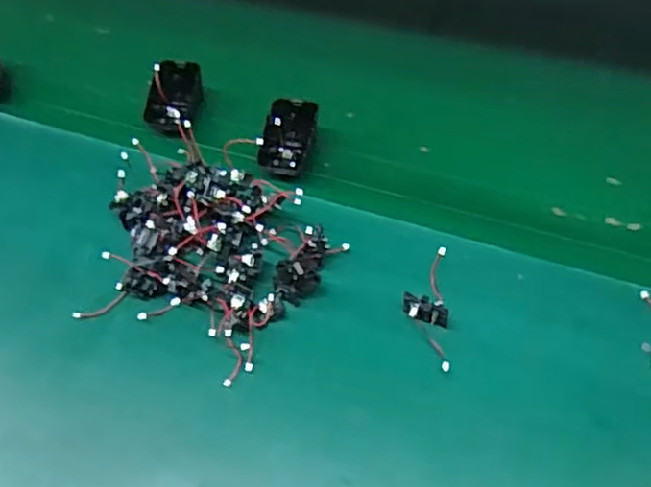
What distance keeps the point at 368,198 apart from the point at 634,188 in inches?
8.60

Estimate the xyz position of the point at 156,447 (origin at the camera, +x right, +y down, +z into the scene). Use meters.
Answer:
(-0.114, 0.138, 0.447)

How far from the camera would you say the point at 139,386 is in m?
0.468

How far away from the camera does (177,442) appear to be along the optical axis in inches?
17.59

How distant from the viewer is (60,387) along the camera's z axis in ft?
1.552

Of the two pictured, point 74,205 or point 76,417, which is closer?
point 76,417

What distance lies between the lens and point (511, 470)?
420 millimetres

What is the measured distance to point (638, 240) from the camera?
507mm

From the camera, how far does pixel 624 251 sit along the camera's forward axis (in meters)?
0.501

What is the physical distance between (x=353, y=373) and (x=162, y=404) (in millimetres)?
135

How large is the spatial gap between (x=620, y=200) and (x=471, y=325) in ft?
0.579

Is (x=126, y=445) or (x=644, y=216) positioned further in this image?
(x=644, y=216)

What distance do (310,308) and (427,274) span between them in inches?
3.60

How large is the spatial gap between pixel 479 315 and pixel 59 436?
0.308 m

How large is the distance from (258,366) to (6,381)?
0.602 ft

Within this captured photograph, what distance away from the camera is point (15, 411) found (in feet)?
1.525

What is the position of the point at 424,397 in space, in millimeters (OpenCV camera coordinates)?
(67, 104, 444)

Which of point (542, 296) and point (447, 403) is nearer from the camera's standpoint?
point (447, 403)

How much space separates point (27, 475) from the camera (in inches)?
17.47

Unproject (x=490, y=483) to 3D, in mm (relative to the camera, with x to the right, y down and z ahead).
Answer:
(104, 152, 417)

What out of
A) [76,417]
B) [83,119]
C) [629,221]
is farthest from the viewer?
[83,119]

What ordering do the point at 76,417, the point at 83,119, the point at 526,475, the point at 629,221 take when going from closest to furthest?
the point at 526,475 → the point at 76,417 → the point at 629,221 → the point at 83,119

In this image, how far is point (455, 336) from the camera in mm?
468
